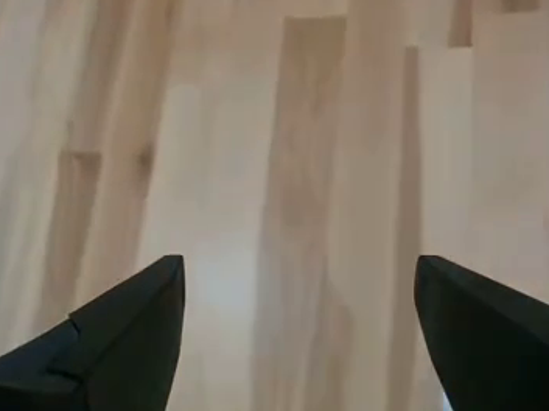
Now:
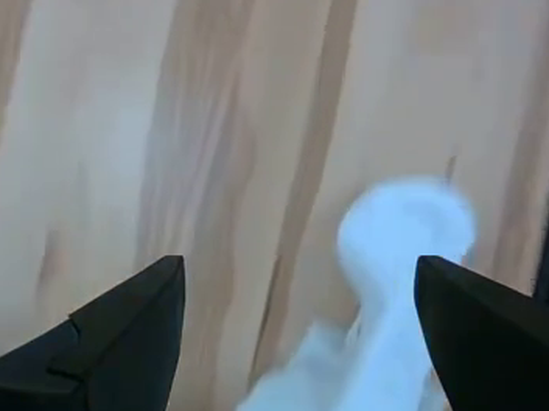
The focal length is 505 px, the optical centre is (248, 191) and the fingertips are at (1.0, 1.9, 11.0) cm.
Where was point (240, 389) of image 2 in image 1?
out of view
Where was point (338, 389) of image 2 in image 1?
out of view
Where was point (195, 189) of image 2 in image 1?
[300, 364]
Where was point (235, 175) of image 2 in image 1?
[336, 349]
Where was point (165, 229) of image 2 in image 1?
[277, 408]
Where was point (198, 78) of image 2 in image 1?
[290, 260]
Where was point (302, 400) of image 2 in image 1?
out of view
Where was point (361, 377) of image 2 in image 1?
out of view
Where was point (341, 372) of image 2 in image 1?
out of view
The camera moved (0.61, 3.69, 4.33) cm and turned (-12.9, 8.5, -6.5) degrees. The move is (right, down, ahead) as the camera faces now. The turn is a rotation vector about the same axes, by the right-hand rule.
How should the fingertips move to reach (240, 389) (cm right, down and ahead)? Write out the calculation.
Same point in image 1: out of view, so can't triangulate
Depth: about 28.2 cm
Right of the camera = (x - centre x) * depth / focal length = (240 - 248) * 28.2 / 505 = -0.4 cm
Down from the camera = (y - centre y) * depth / focal length = (389 - 191) * 28.2 / 505 = 11.1 cm
From the fingertips = (right, down, depth) - fingertips = (-0.4, 11.1, 28.2) - (1.0, 1.9, 11.0) = (-1.4, 9.2, 17.2) cm
Between the fingers? no
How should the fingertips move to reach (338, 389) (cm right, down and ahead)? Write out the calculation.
Same point in image 1: out of view, so can't triangulate
Depth: about 23.6 cm
Right of the camera = (x - centre x) * depth / focal length = (338 - 248) * 23.6 / 505 = 4.2 cm
Down from the camera = (y - centre y) * depth / focal length = (389 - 191) * 23.6 / 505 = 9.3 cm
From the fingertips = (right, down, depth) - fingertips = (4.2, 9.3, 23.6) - (1.0, 1.9, 11.0) = (3.2, 7.4, 12.6) cm
Between the fingers? no
